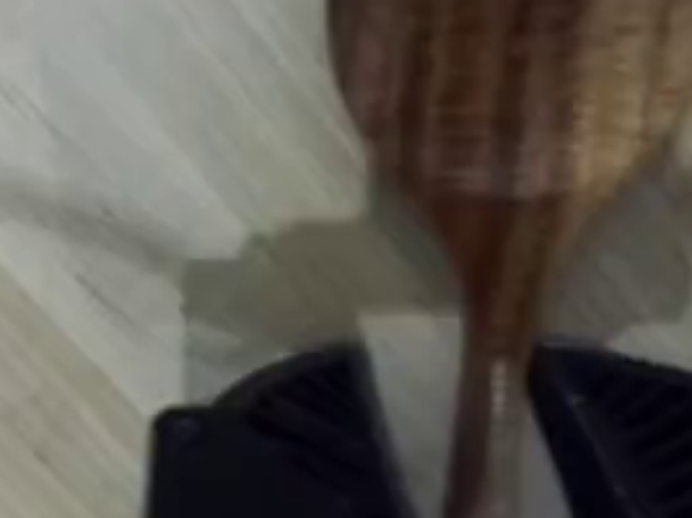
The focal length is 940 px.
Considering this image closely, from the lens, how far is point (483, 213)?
18.7 centimetres

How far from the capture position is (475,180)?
0.607 ft

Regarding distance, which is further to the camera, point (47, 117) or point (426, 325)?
point (426, 325)

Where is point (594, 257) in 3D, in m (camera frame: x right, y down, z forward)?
(0.051, 0.000, 0.204)

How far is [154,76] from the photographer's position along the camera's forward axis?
6.93 inches

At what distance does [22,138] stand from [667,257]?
5.25 inches

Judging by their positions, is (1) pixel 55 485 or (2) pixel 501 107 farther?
(1) pixel 55 485

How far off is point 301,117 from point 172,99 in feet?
0.08

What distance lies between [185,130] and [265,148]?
1.6cm

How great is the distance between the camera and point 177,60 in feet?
0.57

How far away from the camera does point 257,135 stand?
0.18 metres

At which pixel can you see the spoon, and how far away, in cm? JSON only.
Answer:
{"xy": [532, 71], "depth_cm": 18.1}

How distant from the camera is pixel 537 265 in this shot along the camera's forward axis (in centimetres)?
18.9

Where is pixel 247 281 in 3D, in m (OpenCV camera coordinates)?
(-0.021, 0.005, 0.196)

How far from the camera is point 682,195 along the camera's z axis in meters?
0.20

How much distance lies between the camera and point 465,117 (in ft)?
0.60

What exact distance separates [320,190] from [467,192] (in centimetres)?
2.9
